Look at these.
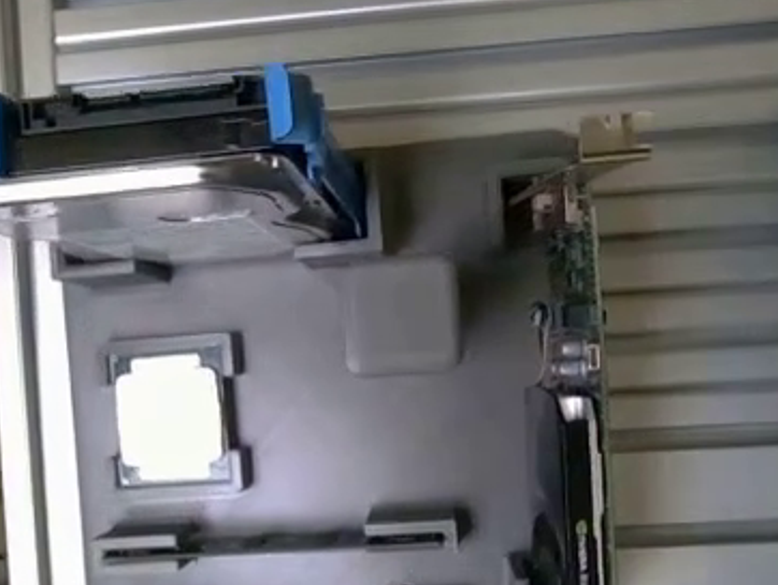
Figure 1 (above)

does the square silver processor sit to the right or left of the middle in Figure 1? left
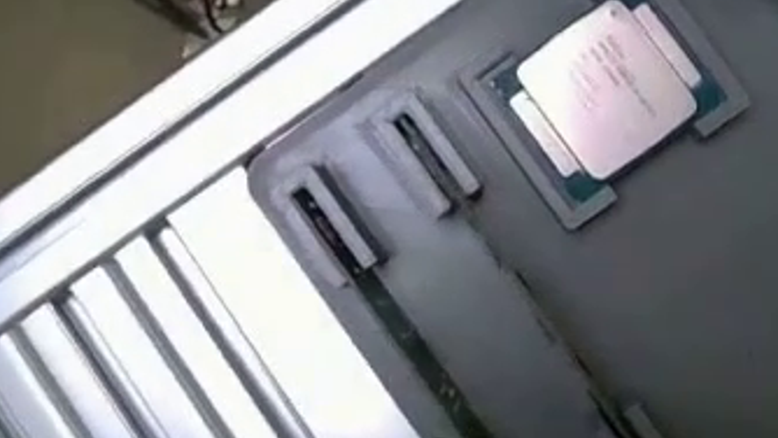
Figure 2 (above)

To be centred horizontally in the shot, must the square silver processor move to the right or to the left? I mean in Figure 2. left
